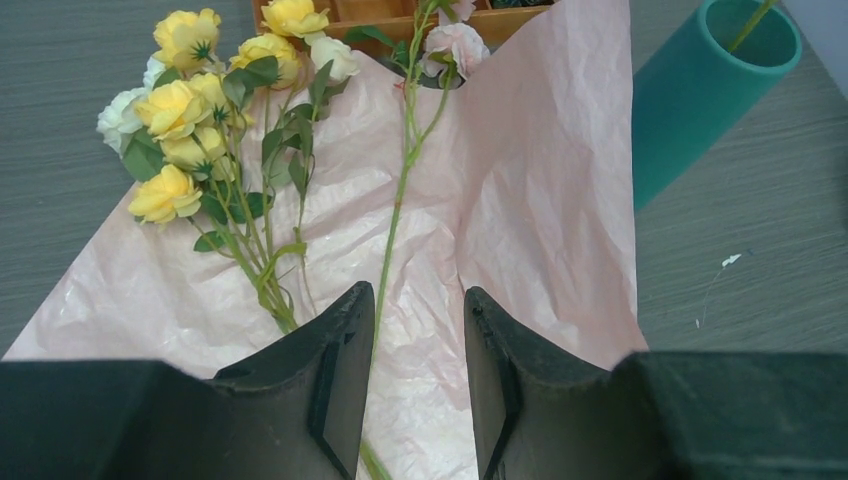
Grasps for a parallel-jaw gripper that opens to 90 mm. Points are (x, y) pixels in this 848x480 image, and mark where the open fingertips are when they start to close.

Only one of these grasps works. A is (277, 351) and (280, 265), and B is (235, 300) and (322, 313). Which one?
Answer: B

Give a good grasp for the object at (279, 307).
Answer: [[252, 280], [296, 286]]

